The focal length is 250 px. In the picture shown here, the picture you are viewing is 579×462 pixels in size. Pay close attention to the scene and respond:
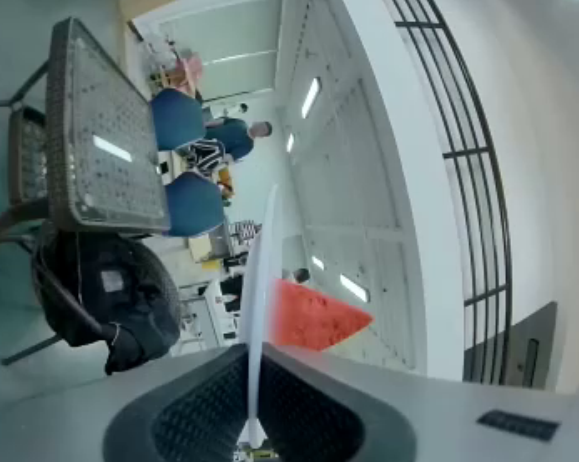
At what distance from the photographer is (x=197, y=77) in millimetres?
4280

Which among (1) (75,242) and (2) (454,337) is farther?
(2) (454,337)

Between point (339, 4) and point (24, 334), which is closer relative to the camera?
point (24, 334)

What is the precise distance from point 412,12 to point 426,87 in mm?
976

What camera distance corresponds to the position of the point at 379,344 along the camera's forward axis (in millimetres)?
3864

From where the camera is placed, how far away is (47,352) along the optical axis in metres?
0.78

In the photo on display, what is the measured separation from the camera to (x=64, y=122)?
0.40m

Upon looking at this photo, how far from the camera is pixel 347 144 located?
358.4 cm

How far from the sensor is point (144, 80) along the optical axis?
2971 millimetres

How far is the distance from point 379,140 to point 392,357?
3.01 meters

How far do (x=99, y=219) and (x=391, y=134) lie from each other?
2.26 meters

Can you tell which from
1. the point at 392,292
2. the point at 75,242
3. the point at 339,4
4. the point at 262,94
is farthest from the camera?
the point at 262,94

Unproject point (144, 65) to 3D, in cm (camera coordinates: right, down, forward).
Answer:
(-213.9, -256.2, 300.8)

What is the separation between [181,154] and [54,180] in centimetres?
183.6

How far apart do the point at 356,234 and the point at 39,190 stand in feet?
12.79

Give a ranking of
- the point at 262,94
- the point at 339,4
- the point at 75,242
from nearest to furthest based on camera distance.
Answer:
the point at 75,242 < the point at 339,4 < the point at 262,94

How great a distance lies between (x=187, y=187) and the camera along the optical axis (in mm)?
1474

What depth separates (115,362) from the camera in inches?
20.61

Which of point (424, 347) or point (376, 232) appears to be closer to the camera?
point (424, 347)

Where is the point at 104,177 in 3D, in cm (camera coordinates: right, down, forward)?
(-49.8, -14.6, 56.2)

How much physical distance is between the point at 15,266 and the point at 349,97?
3665 millimetres

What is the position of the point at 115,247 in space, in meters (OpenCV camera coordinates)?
(-0.627, 0.066, 0.783)

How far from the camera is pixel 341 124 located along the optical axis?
3598 mm
